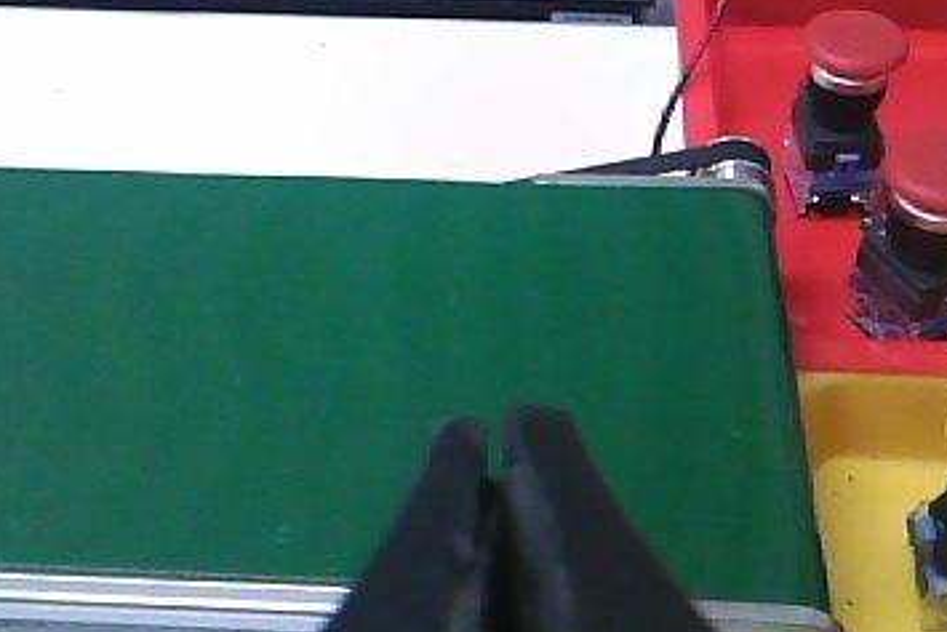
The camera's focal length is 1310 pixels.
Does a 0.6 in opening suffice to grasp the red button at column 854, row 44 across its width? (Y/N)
N
